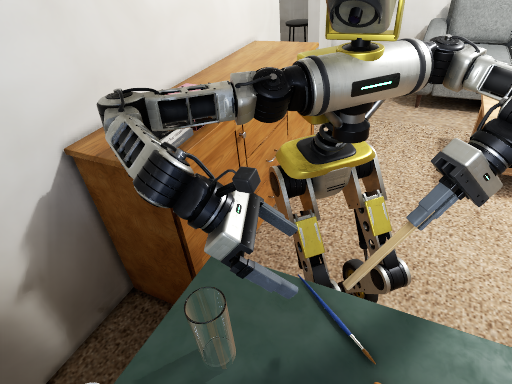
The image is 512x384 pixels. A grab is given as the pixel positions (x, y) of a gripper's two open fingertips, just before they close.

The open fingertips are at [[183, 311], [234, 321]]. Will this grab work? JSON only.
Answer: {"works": true}

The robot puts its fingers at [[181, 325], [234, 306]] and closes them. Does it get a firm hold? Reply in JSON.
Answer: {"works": true}

